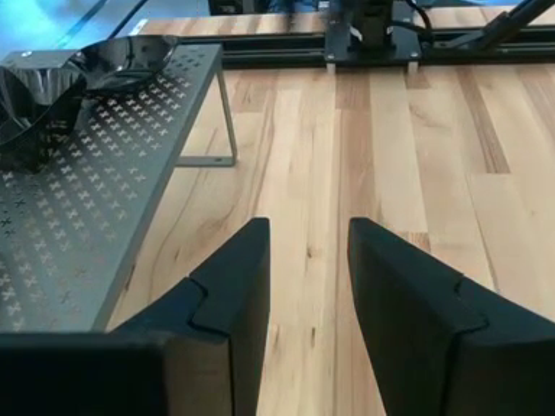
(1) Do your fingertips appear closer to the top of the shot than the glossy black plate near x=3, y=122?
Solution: No.
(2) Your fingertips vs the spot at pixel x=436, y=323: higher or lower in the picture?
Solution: In the picture, the fingertips appear higher than the spot at pixel x=436, y=323.
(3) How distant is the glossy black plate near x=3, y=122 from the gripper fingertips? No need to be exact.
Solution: 0.31 metres away.
